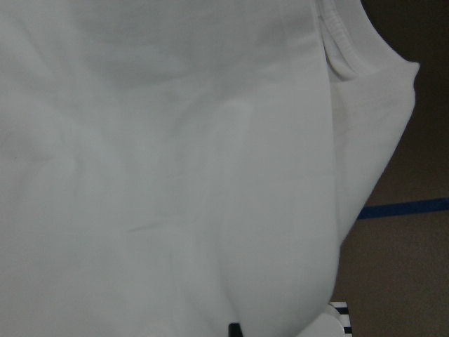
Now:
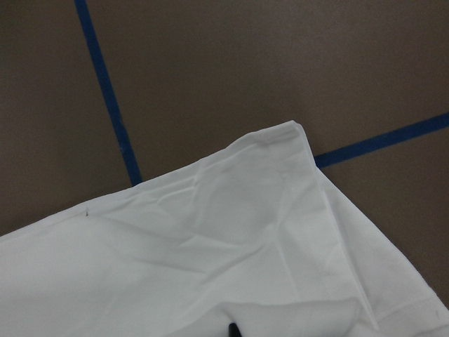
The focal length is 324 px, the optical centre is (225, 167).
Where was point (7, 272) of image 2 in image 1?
out of view
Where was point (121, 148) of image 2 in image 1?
out of view
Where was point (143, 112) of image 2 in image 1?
out of view
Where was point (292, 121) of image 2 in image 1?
out of view
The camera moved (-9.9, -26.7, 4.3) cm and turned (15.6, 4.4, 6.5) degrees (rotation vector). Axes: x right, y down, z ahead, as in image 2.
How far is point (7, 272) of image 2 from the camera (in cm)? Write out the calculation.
Same point in image 1: out of view, so can't triangulate
Depth ≈ 26.9 cm
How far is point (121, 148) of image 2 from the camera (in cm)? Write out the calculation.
Same point in image 1: out of view, so can't triangulate
Depth ≈ 26.5 cm
